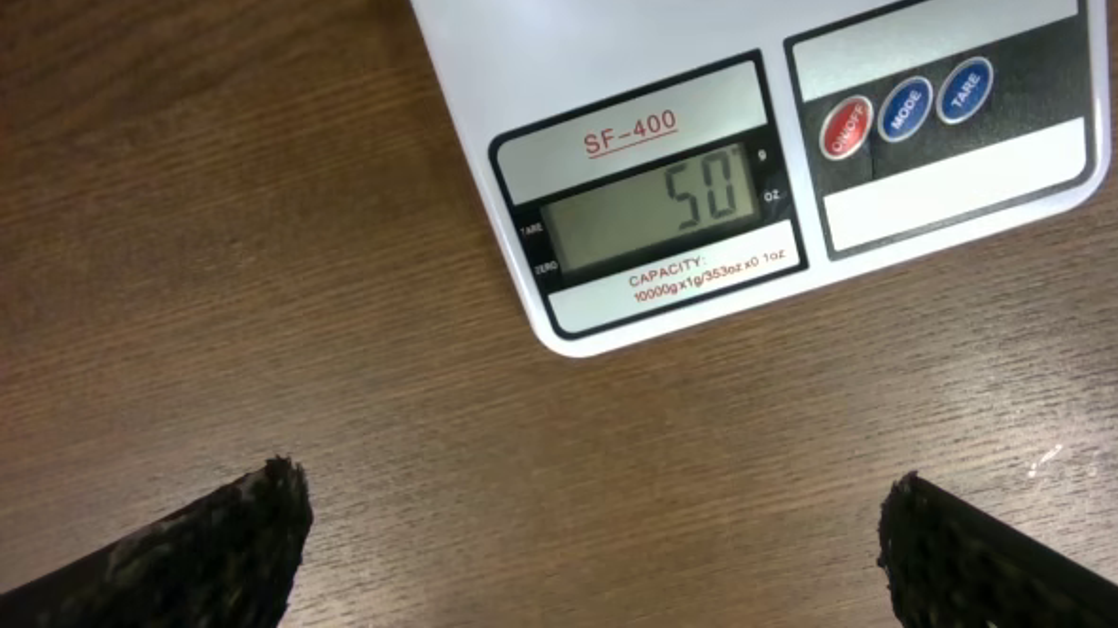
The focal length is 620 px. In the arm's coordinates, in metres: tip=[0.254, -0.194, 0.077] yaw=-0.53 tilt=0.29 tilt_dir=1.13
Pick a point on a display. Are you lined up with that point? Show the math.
Display: at (674, 201)
Going straight down, the gripper lands at: (611, 353)
Offset right in the picture ≈ 0.015 m
Offset up in the picture ≈ 0.045 m
Picture right, in the arm's axes = (cos(yaw), sin(yaw)) = (cos(-0.53), sin(-0.53)) = (0.863, -0.506)
Picture up, in the arm's axes = (-sin(yaw), cos(yaw)) = (0.506, 0.863)
Move = offset right × picture right + offset up × picture up = 0.015 × (0.863, -0.506) + 0.045 × (0.506, 0.863) = (0.036, 0.031) m
New position = tip + move = (0.254, -0.194) + (0.036, 0.031) = (0.290, -0.163) m
Distance to move = √(0.036² + 0.031²) = 0.048 m
Lined up (within 0.02 m)? 0.048 ≥ 0.02, so no
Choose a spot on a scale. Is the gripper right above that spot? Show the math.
Scale: at (763, 118)
Going straight down, the gripper lands at: (611, 353)
Offset right in the picture ≈ 0.036 m
Offset up in the picture ≈ 0.065 m
Picture right, in the arm's axes = (cos(yaw), sin(yaw)) = (cos(-0.53), sin(-0.53)) = (0.863, -0.506)
Picture up, in the arm's axes = (-sin(yaw), cos(yaw)) = (0.506, 0.863)
Move = offset right × picture right + offset up × picture up = 0.036 × (0.863, -0.506) + 0.065 × (0.506, 0.863) = (0.064, 0.038) m
New position = tip + move = (0.254, -0.194) + (0.064, 0.038) = (0.318, -0.156) m
Distance to move = √(0.064² + 0.038²) = 0.074 m
Lined up (within 0.02 m)? 0.074 ≥ 0.02, so no
